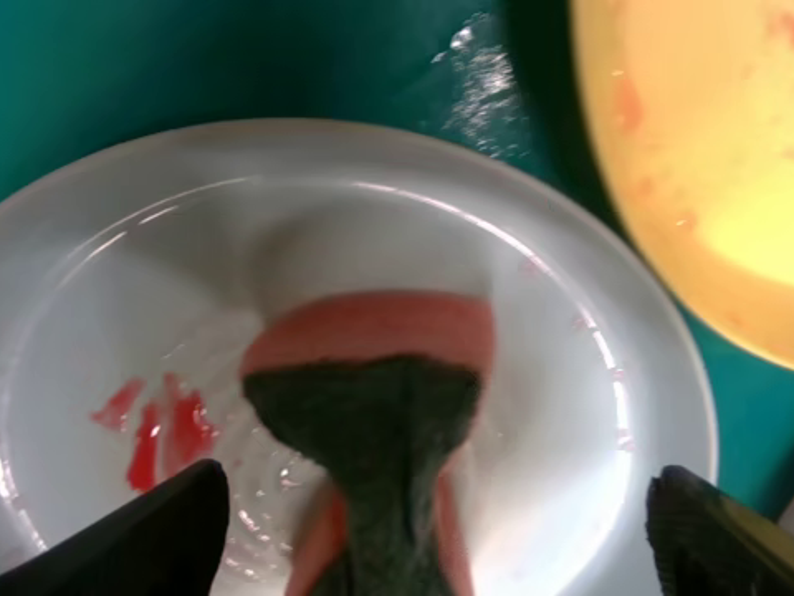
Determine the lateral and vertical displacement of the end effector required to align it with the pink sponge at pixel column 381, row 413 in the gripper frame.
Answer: left by 10mm / up by 9mm
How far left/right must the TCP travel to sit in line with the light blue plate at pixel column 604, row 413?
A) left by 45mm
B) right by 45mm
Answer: B
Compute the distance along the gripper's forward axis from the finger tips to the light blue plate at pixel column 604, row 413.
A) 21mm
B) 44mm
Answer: B
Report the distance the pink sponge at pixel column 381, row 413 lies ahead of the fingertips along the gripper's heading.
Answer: 10mm
